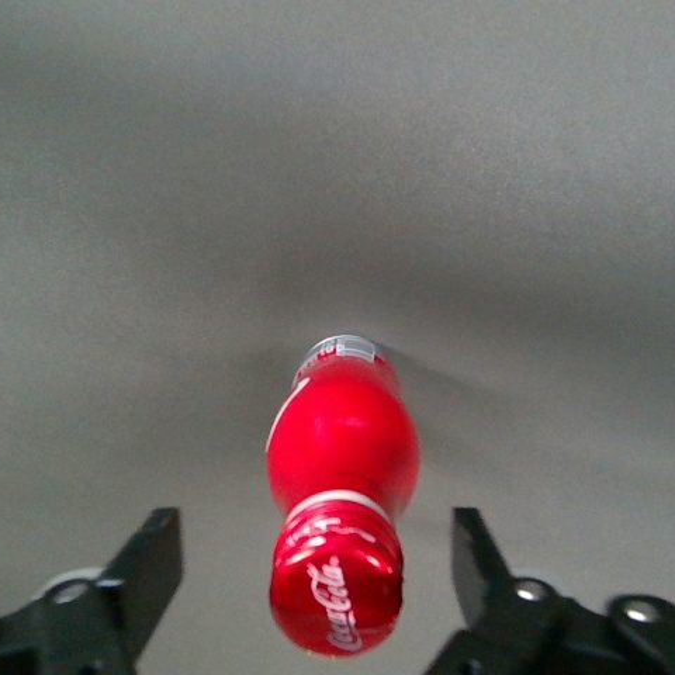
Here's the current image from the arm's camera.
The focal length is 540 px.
What's the fingertip-to-target distance if the target is the bottle? Answer in centimeters. Just the number. 3.1
